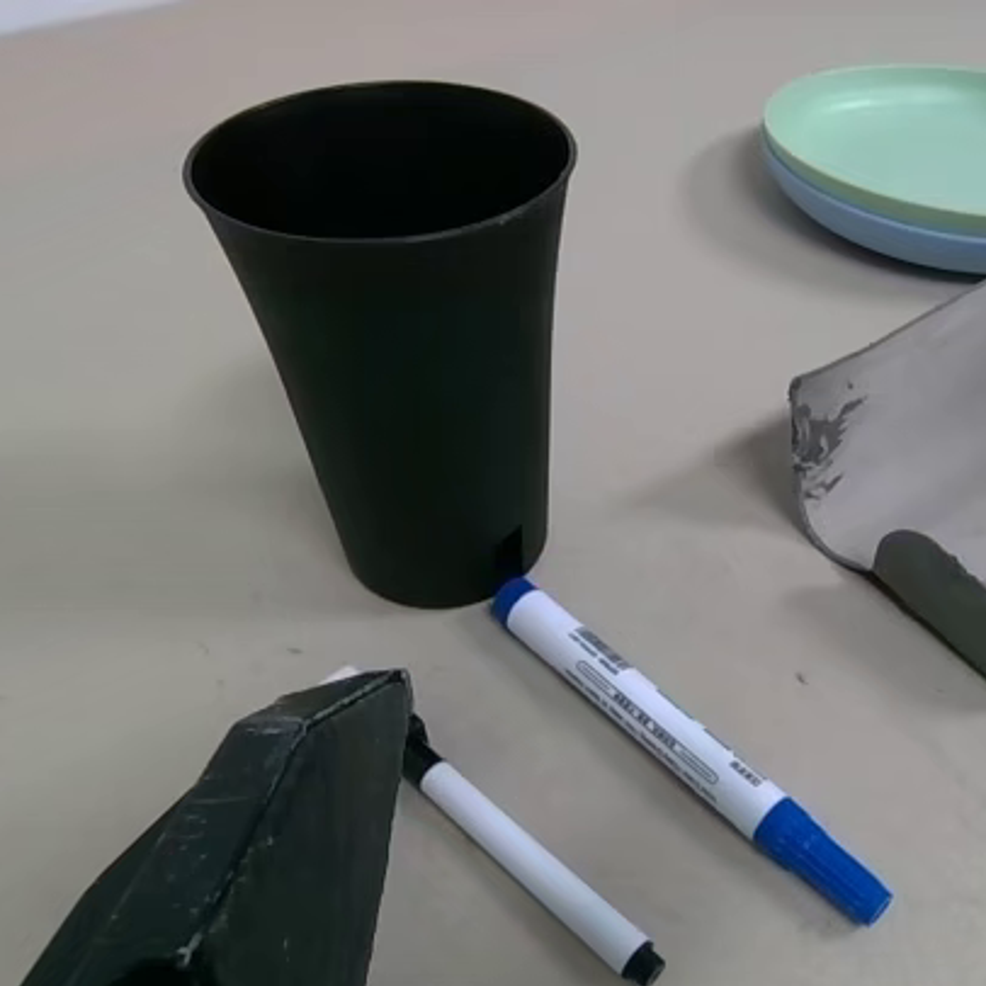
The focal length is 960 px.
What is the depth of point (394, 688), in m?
0.10
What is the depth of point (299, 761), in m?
0.07
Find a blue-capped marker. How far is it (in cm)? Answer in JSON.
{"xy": [591, 666], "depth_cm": 23.4}
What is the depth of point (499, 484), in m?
0.24
